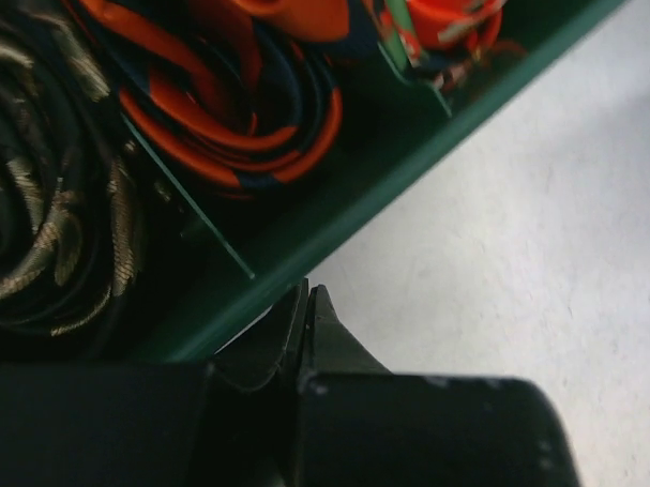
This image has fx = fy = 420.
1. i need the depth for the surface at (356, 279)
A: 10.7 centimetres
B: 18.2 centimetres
B
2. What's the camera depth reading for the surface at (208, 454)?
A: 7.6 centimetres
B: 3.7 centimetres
B
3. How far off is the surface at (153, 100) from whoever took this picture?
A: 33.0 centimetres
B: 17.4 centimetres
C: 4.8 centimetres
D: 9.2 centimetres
D
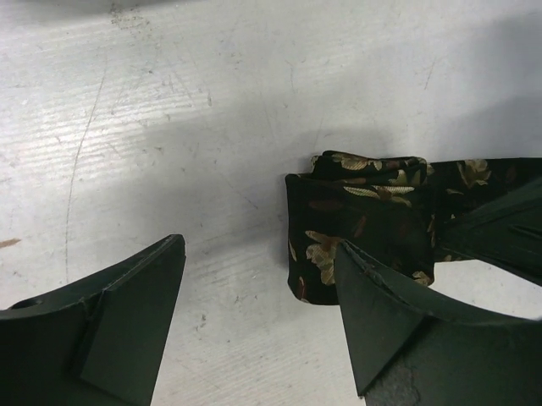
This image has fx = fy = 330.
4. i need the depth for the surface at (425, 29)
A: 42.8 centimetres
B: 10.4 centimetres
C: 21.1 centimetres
C
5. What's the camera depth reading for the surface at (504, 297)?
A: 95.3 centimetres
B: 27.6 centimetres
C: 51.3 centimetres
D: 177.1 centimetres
B
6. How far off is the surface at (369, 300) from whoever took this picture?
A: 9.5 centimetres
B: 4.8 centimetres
A
